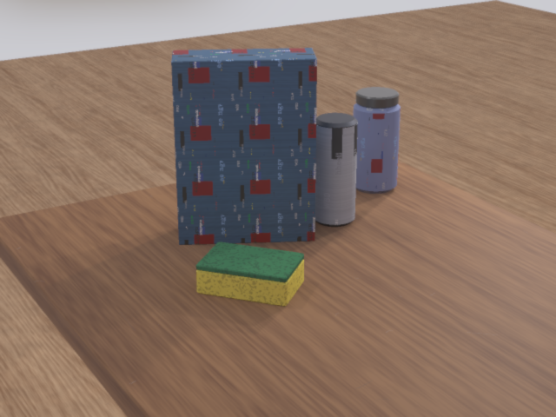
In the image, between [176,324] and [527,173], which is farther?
[527,173]

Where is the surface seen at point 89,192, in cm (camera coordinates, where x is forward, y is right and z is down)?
(363.7, -68.7, -5.9)

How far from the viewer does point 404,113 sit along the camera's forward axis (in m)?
4.573

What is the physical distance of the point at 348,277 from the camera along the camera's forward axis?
1.102 metres

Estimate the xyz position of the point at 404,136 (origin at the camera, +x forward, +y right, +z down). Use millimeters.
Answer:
(4246, 539, -306)

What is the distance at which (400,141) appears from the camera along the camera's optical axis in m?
4.191

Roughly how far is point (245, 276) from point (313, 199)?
17.6 cm

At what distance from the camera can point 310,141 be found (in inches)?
45.15

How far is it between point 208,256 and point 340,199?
0.719 feet

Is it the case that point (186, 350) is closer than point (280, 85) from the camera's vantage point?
Yes

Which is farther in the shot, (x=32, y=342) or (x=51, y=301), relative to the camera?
(x=32, y=342)

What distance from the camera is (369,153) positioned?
1315 mm

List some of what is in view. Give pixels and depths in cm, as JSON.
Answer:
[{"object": "can", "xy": [335, 168], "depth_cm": 120.2}, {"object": "sponge", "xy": [250, 274], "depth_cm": 103.5}]

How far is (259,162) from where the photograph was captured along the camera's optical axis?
1152 millimetres

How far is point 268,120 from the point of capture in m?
1.134

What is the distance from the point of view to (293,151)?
1.150 metres

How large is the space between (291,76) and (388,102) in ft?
0.715

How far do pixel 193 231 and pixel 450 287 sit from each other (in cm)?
30.9
